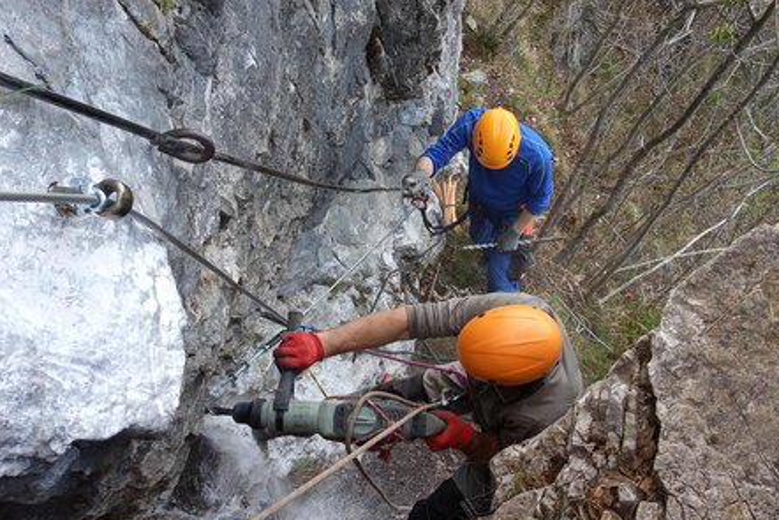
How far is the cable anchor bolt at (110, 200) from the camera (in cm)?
231.6
